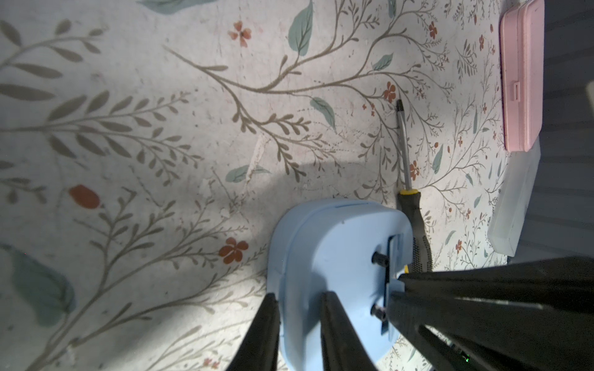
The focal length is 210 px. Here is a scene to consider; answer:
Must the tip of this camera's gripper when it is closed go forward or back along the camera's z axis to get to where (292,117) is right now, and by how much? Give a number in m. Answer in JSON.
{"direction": "forward", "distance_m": 0.025}

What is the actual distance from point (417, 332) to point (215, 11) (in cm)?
16.6

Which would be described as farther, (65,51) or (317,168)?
(317,168)

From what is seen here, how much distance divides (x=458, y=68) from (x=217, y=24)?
264mm

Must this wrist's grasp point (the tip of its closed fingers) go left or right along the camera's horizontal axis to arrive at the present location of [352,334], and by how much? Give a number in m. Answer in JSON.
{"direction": "right", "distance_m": 0.019}

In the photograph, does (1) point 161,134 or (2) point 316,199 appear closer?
(1) point 161,134

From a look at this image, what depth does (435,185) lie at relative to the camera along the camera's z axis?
0.23 meters

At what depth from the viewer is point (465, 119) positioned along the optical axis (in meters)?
0.25

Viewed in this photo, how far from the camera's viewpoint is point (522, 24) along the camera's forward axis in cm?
27.1

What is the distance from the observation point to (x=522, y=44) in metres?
0.28

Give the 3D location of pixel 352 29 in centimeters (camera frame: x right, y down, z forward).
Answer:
(3.8, -9.8, 14.0)

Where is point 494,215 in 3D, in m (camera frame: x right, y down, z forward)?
(0.333, 0.046, 0.349)

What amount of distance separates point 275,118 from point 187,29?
52mm

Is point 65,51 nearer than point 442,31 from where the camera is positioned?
Yes

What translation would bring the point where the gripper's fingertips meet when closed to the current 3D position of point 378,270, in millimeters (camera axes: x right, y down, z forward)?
(44, -8, 16)

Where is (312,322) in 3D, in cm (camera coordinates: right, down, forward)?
(0.7, 5.5, 8.8)

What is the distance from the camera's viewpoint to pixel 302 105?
0.12 meters

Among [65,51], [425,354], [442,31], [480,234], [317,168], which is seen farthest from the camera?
[480,234]

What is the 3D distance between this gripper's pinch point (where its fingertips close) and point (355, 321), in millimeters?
34

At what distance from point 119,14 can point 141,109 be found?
0.103ft

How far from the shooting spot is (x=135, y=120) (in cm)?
8.1

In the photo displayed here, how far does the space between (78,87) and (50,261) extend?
57 millimetres

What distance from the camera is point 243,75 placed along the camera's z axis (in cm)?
10.2

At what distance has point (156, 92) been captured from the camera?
0.08 meters

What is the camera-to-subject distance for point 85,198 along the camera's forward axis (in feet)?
0.25

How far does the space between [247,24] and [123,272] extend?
11.7cm

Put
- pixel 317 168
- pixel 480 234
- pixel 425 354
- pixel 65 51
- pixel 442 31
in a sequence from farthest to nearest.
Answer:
pixel 480 234 > pixel 442 31 > pixel 317 168 > pixel 425 354 > pixel 65 51
